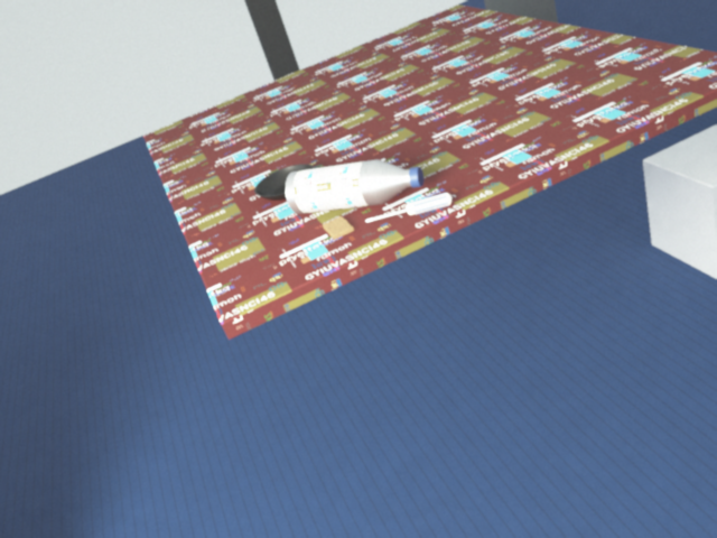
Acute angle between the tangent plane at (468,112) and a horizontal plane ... 0 deg
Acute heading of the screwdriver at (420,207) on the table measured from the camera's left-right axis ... 0 deg
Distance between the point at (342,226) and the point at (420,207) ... 12.3 cm
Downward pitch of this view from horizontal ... 30 deg
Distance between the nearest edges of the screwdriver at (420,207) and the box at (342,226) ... 2.1 cm
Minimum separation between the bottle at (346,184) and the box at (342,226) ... 1.7 cm
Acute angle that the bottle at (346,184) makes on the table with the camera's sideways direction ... 18 deg
